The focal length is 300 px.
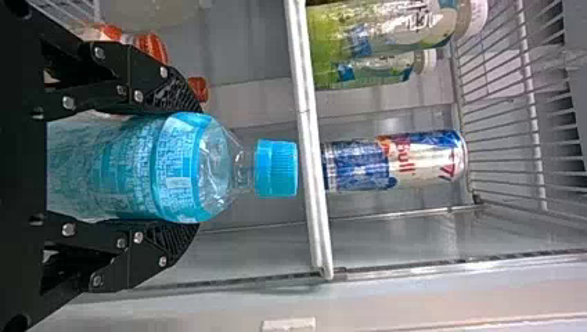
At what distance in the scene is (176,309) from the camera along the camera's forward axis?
0.782ft

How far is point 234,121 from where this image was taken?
1.875 ft

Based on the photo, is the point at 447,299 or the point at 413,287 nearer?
the point at 447,299

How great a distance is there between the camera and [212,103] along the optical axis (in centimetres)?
57.4

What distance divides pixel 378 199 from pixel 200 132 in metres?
0.472

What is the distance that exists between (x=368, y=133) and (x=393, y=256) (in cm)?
31.6

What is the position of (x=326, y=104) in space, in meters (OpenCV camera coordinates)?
(0.052, -0.112, 0.558)

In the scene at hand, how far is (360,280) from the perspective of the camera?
256 millimetres

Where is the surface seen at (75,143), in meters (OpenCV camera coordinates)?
(-0.110, -0.011, 0.147)

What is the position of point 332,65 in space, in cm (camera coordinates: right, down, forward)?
(4.6, -13.1, 39.7)

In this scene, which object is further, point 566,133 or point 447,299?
point 566,133

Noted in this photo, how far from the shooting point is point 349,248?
13.57 inches

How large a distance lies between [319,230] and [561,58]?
1.816ft

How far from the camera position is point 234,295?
0.255 m

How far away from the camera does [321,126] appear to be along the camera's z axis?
567mm

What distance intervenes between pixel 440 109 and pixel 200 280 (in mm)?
502

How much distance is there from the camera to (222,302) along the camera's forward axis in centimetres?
24.3

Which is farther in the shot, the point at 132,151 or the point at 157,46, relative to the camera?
the point at 157,46

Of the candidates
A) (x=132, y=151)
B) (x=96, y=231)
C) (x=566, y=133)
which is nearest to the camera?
(x=96, y=231)

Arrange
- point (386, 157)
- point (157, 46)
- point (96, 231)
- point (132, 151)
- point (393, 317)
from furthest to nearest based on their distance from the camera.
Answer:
point (157, 46)
point (386, 157)
point (393, 317)
point (132, 151)
point (96, 231)

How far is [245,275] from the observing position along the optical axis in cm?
29.3

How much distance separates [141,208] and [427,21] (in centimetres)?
28.3
